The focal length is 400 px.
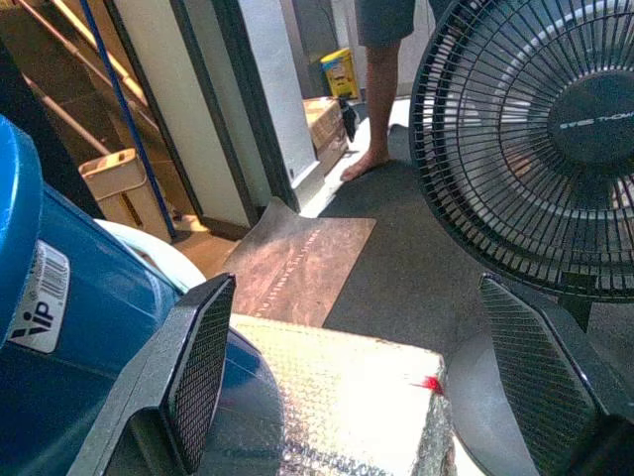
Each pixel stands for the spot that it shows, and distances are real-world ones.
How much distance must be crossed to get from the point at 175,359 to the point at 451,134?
1.216 ft

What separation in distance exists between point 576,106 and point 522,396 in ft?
1.07

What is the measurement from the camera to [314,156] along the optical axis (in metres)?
1.36

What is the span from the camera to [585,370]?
72 millimetres

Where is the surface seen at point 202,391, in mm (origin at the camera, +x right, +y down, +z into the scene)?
(-24, 34, 85)

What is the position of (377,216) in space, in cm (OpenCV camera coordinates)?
(17.1, -4.2, 114.6)

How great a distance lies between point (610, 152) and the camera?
332 millimetres

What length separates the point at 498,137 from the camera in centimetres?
37.2

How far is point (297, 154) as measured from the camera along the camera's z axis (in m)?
1.27

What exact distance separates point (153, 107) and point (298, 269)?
0.63 m

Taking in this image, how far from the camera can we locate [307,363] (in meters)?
0.47

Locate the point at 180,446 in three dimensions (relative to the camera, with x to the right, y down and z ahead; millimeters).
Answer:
(-24, 38, 71)

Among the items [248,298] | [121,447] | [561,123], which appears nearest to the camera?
[121,447]

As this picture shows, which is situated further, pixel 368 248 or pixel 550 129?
pixel 368 248

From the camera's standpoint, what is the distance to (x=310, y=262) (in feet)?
3.41

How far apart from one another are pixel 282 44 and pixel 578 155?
1014 millimetres

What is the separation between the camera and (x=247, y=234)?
3.717 ft

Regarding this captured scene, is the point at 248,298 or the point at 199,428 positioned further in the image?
the point at 248,298

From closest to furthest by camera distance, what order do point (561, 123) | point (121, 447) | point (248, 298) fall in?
point (121, 447), point (561, 123), point (248, 298)

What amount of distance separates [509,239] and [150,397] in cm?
39.9

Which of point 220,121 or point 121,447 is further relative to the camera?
point 220,121

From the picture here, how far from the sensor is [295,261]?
41.61 inches

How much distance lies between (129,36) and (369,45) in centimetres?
66.0
